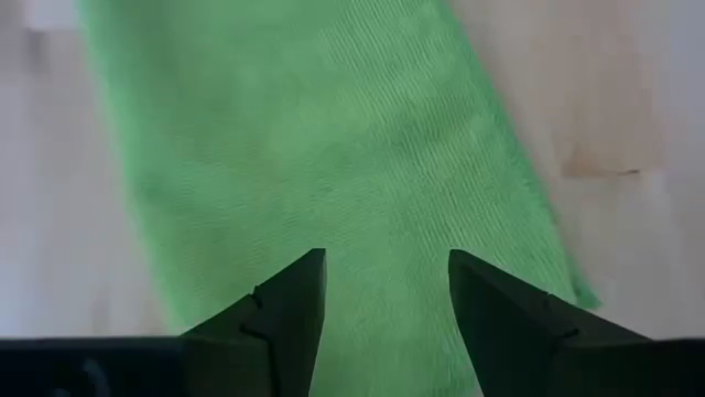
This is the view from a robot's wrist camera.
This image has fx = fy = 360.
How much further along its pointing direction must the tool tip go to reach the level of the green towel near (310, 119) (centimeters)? 5 cm.
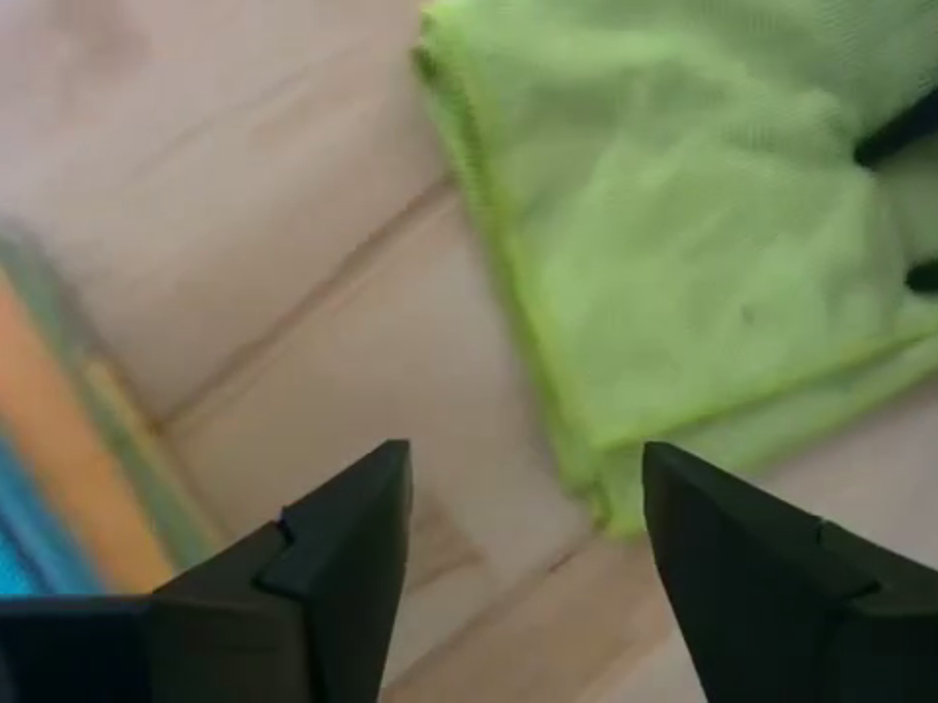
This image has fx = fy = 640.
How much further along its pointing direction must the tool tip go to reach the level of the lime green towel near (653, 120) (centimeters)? 10 cm.
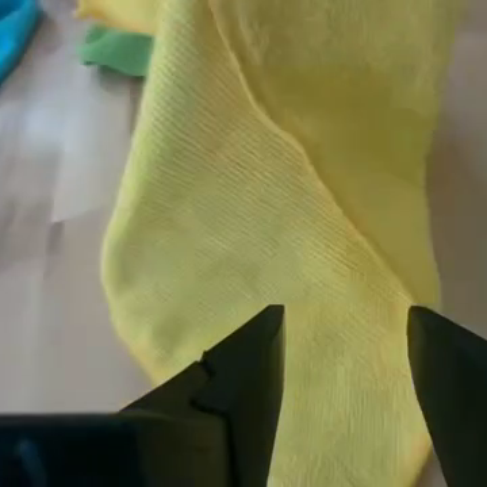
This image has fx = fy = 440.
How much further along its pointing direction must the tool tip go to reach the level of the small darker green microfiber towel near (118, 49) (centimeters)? 19 cm.
